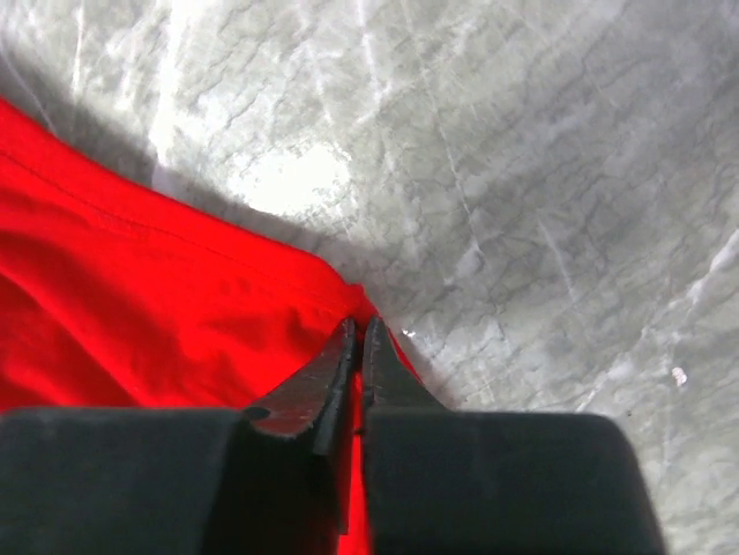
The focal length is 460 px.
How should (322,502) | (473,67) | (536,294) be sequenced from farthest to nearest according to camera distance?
(536,294)
(473,67)
(322,502)

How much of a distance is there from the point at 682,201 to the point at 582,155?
0.03 meters

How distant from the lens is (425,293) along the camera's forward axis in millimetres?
155

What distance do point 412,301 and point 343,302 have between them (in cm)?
2.4

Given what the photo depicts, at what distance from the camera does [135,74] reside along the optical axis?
14.1cm

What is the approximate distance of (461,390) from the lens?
16.6cm

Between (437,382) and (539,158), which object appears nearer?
(539,158)

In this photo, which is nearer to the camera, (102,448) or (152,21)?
(102,448)

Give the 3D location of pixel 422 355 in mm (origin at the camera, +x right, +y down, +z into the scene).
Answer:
(16, 29, 163)

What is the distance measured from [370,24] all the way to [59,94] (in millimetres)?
104

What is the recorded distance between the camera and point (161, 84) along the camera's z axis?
14.1 cm

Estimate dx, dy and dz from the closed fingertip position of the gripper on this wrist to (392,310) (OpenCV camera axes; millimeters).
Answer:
(10, -6, 9)

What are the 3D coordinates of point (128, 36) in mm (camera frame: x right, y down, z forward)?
(-76, -73, 137)

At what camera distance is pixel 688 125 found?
5.04 inches

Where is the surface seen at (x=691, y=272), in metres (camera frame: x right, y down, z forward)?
(0.099, -0.001, 0.142)

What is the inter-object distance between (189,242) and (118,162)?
3.6cm

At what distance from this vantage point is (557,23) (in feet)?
0.41

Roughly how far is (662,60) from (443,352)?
109mm

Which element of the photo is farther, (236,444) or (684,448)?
(684,448)

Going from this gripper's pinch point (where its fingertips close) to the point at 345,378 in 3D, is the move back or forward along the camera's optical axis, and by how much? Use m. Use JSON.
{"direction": "back", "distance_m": 0.051}

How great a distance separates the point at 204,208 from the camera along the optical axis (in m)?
0.15

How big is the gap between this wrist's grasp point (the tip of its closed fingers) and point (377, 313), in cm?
1.0

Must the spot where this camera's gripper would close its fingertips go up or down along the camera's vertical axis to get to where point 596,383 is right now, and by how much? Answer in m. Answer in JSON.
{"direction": "down", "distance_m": 0.020}

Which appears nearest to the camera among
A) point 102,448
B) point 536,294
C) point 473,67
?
point 102,448

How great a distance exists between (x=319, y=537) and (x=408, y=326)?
0.09 m

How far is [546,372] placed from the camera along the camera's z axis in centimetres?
16.0

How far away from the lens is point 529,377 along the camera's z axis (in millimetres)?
161
